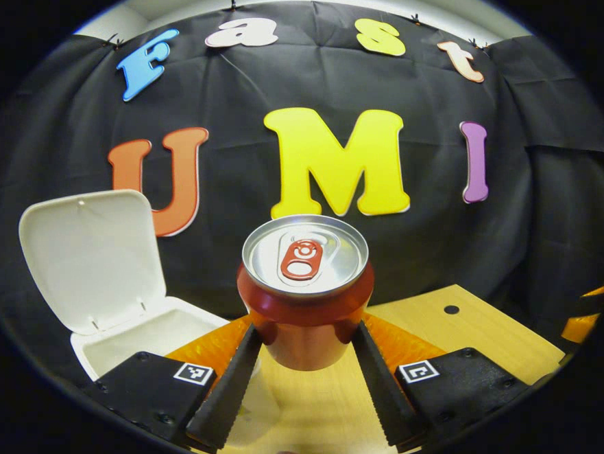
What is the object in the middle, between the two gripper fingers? A red drink can
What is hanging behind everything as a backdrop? A black cloth
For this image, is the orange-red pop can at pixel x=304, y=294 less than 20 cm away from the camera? Yes.
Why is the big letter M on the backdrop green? The big letter M is actually yellow, not green.
